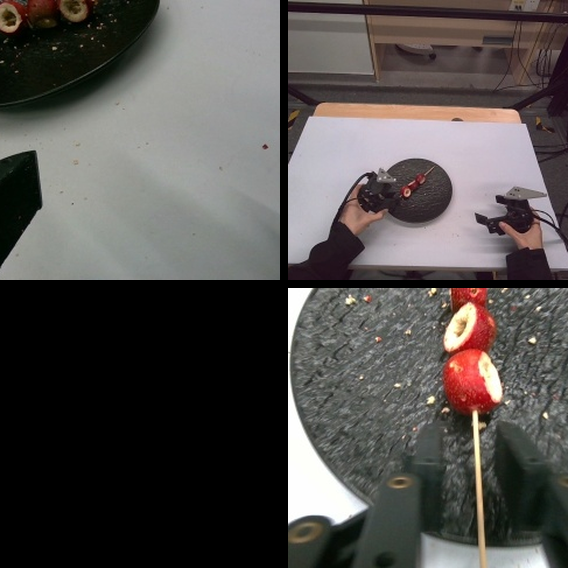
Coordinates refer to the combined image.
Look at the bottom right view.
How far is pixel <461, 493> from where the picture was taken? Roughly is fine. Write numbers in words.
Eleven centimetres.

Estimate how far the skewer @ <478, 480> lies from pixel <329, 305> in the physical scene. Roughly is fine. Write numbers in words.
Thirteen centimetres.

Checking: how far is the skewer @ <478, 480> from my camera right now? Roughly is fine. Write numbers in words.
Eleven centimetres.

